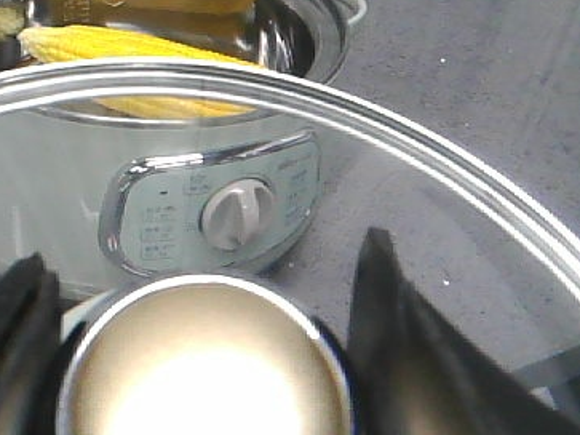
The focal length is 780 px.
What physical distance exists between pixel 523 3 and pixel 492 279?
1.487 feet

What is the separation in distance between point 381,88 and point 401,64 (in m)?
0.053

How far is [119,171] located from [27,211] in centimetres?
5.5

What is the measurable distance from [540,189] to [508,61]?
19.5 cm

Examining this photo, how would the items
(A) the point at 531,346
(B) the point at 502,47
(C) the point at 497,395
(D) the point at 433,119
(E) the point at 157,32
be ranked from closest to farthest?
(C) the point at 497,395 < (A) the point at 531,346 < (E) the point at 157,32 < (D) the point at 433,119 < (B) the point at 502,47

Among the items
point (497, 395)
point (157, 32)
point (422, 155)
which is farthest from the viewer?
point (157, 32)

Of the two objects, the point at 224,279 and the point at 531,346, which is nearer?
the point at 224,279

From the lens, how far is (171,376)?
0.325 ft

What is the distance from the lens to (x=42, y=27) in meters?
0.490

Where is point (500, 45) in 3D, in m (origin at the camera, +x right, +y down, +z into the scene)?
(0.201, -0.165, 0.761)

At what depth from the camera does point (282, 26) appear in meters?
0.483

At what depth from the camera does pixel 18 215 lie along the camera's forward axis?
0.370 m

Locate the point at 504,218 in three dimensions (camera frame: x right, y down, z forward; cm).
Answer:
(5.2, 0.0, 19.8)

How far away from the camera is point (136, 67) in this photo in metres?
0.191

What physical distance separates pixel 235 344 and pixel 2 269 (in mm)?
326

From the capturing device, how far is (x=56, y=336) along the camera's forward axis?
109 millimetres

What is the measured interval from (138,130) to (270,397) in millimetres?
253

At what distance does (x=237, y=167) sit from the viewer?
1.191ft

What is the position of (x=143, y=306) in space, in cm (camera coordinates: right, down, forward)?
(-1.9, 1.2, 10.4)

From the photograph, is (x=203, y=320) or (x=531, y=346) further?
(x=531, y=346)

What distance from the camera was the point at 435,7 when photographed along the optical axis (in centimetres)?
80.7

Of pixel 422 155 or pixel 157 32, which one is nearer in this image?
pixel 422 155

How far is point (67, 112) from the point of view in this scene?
13.01 inches
